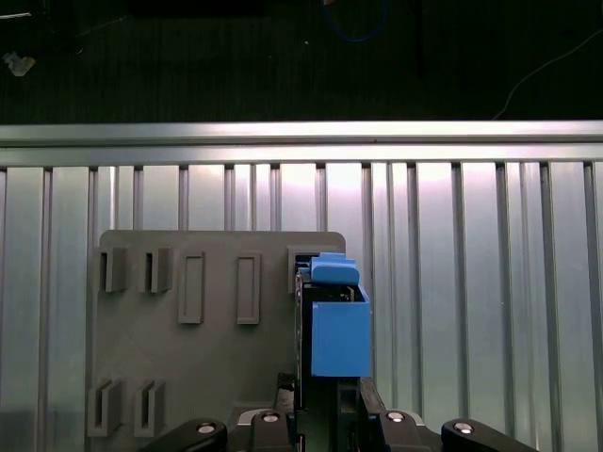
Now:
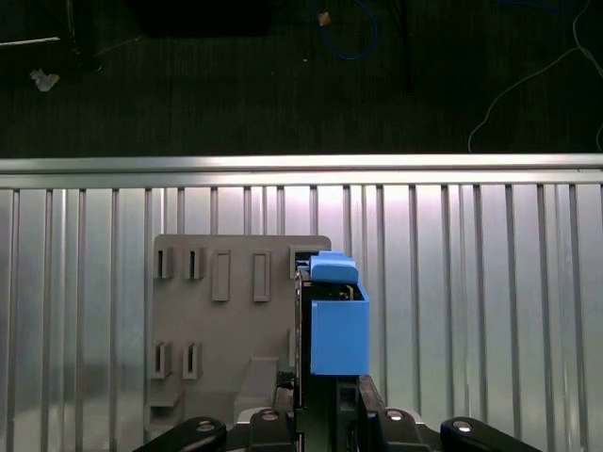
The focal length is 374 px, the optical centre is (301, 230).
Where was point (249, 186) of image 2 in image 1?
[232, 164]
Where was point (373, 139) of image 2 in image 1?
hidden
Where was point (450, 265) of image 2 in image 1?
[509, 272]
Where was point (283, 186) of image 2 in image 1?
[278, 164]
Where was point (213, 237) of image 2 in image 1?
[181, 234]
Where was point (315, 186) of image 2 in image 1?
[323, 164]
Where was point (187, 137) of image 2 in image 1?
hidden
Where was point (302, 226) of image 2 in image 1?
[306, 220]
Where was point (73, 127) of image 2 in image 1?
[51, 116]
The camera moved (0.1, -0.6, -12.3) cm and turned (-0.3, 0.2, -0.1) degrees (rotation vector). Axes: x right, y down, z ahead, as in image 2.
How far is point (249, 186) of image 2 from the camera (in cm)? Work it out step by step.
Same point in image 1: (232, 164)
Lens distortion: small
Without the rotation = (232, 164) rotated by (0.3, -0.2, 0.1) degrees = (231, 162)
Parallax in y = 162 − 186 = -24 px
Pixels from centre = 162 − 230 = -68 px
Depth = (focal length × move down − pixels from centre × move ahead) / parallax = (374 × (-0.6) − (-68) × (-12.3)) / (-24) = (-224.4 − 836.4) / (-24) = -1060.8 / (-24) = 44.2 cm
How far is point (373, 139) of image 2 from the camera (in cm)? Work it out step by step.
Same point in image 1: hidden, so can't triangulate
Estimated depth ≈ 124.8 cm
